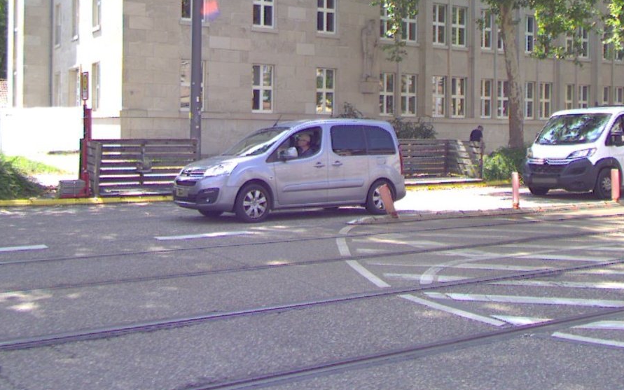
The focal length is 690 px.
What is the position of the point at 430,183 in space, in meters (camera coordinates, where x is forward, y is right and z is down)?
(20.43, 3.41, -0.36)

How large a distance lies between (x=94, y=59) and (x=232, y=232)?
71.8 feet

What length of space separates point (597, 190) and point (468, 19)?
20676 mm

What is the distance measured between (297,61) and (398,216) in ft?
62.8

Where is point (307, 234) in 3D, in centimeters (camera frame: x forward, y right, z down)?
(974, -7, 52)

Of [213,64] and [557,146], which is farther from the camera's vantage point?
[213,64]

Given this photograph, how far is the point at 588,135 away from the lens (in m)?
16.9

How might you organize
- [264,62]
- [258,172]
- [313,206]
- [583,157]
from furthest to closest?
[264,62] > [583,157] > [313,206] > [258,172]

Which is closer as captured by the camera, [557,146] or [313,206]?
[313,206]

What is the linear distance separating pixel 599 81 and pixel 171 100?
2767cm

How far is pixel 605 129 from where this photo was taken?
17.0 metres

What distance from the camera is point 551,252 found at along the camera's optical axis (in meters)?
8.65

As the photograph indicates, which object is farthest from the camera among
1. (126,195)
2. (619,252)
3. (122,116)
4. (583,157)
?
(122,116)

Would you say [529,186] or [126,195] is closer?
[126,195]

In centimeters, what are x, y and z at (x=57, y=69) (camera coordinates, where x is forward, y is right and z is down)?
(3390, -1300, -609)

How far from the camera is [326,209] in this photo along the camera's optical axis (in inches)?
517

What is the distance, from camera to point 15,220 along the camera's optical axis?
10.6 metres

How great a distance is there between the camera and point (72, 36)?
31.3 m

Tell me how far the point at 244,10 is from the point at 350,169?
17446 millimetres

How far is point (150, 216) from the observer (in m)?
11.5

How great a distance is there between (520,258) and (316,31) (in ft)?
76.7

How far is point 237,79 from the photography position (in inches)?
1119

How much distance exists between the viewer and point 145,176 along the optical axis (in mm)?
18047
